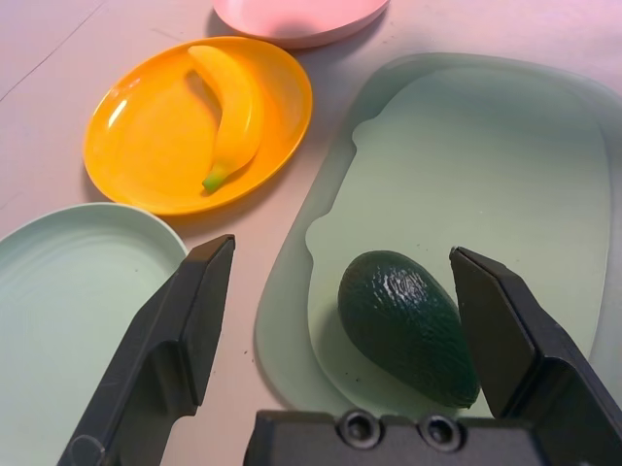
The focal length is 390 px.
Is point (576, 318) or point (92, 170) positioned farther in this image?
point (92, 170)

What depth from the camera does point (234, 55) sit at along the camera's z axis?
0.369 meters

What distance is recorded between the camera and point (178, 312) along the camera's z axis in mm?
85

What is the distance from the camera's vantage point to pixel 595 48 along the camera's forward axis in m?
0.307

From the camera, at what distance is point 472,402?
0.179 metres

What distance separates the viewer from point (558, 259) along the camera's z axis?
8.93 inches

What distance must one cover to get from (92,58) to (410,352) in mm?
466

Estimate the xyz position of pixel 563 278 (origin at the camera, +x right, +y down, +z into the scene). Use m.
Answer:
(0.147, 0.025, 0.221)

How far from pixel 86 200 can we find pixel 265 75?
0.193m

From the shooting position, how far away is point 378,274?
0.606 ft

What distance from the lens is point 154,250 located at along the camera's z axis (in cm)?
27.0

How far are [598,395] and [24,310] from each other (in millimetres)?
335

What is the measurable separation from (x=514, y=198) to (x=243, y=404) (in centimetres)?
21.6

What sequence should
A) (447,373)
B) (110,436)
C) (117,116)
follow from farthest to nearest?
1. (117,116)
2. (447,373)
3. (110,436)

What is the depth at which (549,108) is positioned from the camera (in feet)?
0.941

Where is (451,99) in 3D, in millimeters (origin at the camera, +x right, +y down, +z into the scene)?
(114, -111, 311)

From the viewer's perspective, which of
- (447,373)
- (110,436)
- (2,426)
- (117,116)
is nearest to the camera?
(110,436)

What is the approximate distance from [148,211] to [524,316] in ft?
0.863

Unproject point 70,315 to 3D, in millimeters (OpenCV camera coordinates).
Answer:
(-170, 56, 267)

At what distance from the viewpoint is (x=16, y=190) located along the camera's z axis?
0.355 metres

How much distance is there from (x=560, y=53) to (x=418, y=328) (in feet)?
0.933

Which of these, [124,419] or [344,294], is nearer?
[124,419]

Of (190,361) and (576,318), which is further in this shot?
(576,318)
